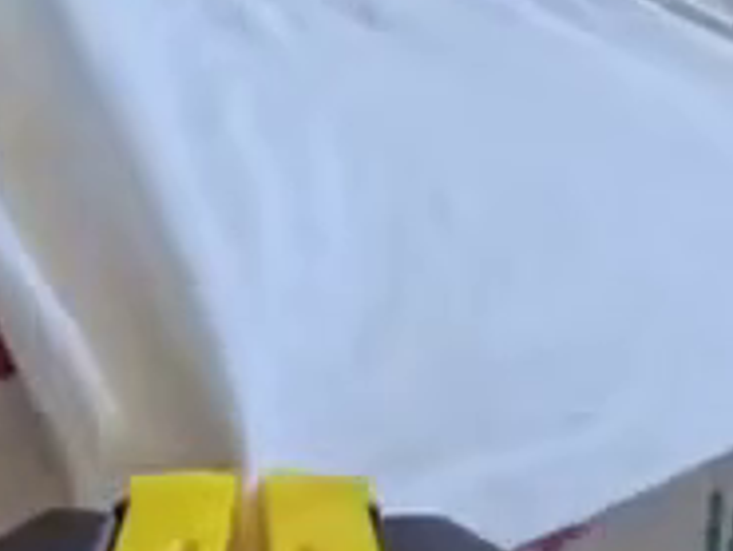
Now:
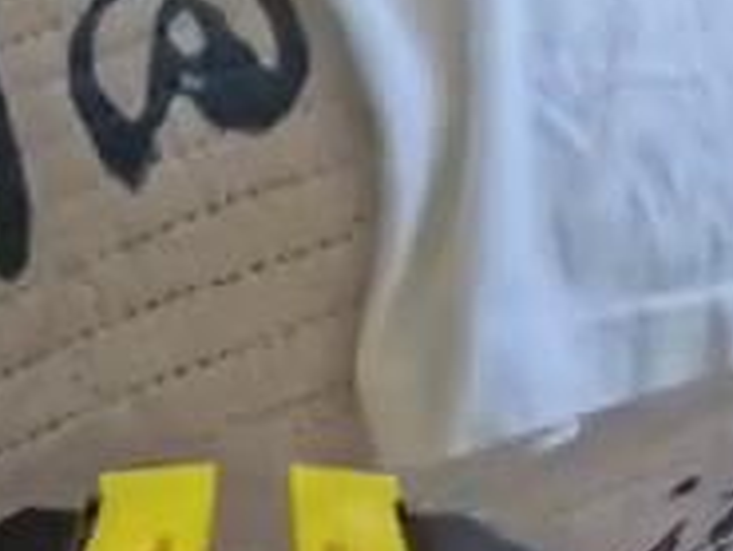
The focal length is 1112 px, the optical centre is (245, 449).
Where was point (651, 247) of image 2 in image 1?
out of view
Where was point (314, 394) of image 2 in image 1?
out of view
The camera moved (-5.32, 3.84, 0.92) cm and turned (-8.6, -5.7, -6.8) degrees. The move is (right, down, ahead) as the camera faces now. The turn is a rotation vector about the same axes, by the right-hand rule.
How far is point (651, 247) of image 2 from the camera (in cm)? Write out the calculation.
In image 1: out of view, so can't triangulate
Estimated depth ≈ 23.7 cm
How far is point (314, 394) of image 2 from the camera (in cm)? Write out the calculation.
In image 1: out of view, so can't triangulate
Estimated depth ≈ 21.3 cm
